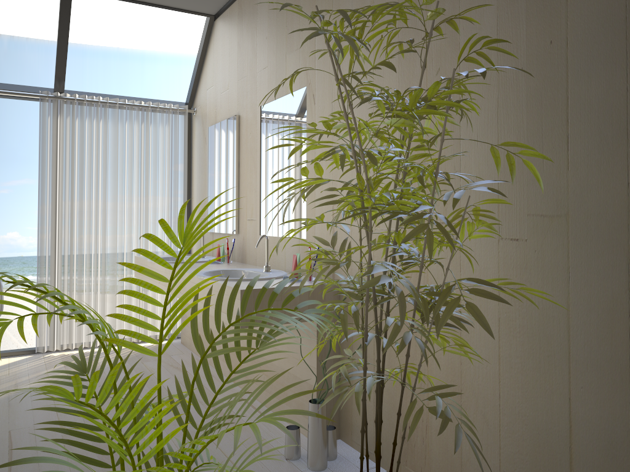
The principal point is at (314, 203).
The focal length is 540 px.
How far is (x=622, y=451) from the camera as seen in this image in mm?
1464

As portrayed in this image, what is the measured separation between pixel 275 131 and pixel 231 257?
39.0 inches

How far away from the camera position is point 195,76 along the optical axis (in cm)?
479

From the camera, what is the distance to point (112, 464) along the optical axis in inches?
47.0

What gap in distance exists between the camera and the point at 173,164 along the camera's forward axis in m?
4.86

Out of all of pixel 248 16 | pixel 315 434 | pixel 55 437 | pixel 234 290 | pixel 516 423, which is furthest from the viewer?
pixel 248 16

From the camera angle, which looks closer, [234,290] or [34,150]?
[234,290]

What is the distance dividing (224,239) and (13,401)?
1.72 meters

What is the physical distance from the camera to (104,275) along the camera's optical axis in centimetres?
452

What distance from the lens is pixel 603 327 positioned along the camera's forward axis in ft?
4.97

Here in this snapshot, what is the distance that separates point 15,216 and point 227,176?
1138cm

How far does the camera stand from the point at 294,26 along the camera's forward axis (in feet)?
10.5

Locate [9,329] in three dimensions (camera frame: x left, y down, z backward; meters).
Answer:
(7.40, 3.05, -13.20)

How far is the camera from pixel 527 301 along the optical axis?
1740 mm

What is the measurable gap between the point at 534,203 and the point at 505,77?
0.44 meters

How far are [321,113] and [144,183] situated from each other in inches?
94.5

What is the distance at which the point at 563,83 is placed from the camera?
1636 millimetres

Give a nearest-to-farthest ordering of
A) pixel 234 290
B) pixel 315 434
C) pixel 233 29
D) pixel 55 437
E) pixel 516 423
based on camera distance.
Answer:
pixel 234 290, pixel 516 423, pixel 315 434, pixel 55 437, pixel 233 29

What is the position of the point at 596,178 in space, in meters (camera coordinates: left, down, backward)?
(-0.80, -0.07, -1.54)

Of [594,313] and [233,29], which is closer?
[594,313]

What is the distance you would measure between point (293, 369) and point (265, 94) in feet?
5.74

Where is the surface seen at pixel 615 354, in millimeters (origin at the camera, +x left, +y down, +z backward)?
(-819, 412, -1485)
